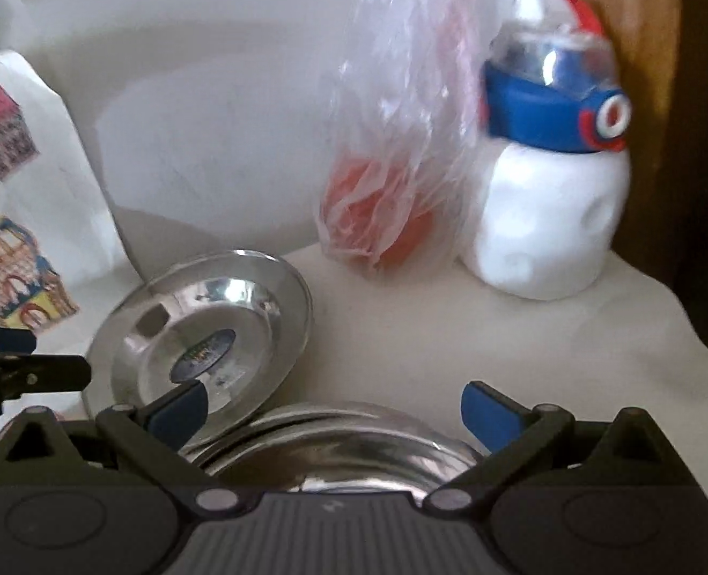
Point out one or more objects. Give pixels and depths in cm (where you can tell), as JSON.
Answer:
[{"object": "bagged ball", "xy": [378, 232], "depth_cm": 24.8}, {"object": "steel plate", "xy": [201, 339], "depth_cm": 22.1}, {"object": "table", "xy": [464, 334], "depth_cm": 21.0}, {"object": "larger bowl", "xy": [341, 457]}]

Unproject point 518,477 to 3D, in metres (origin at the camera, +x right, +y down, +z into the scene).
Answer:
(0.031, 0.035, 0.063)

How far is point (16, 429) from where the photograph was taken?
0.06m

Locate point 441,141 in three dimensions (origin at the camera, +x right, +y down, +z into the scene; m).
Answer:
(0.046, -0.076, 0.196)

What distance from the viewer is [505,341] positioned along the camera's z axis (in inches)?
7.93

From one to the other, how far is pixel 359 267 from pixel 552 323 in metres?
0.12

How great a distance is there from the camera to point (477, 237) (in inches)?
9.56

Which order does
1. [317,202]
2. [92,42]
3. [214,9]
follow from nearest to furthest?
[92,42]
[214,9]
[317,202]

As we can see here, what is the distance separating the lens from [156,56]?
187 millimetres

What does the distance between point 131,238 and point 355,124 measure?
175 mm

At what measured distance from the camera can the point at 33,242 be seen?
209mm

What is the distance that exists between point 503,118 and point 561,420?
15.5cm

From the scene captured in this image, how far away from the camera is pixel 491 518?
5.0 cm

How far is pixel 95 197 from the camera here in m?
0.22

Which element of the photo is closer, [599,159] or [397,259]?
[599,159]

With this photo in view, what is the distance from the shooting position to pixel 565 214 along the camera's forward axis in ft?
0.66

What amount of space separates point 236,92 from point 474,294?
195 mm

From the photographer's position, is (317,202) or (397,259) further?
(317,202)
